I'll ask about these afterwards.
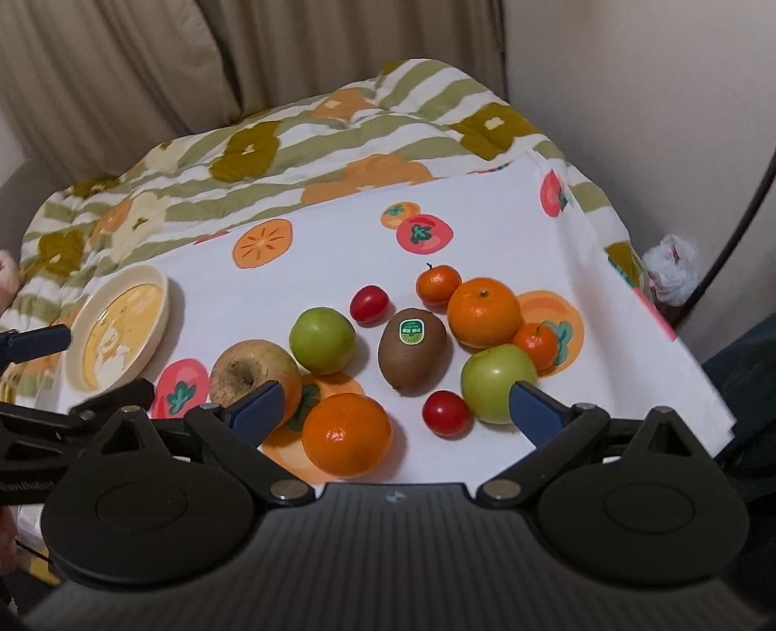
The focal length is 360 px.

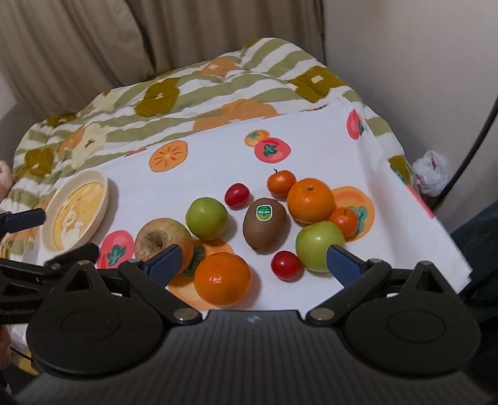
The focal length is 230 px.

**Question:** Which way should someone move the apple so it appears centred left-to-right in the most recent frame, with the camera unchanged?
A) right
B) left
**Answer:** A

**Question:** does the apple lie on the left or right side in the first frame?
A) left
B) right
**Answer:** A

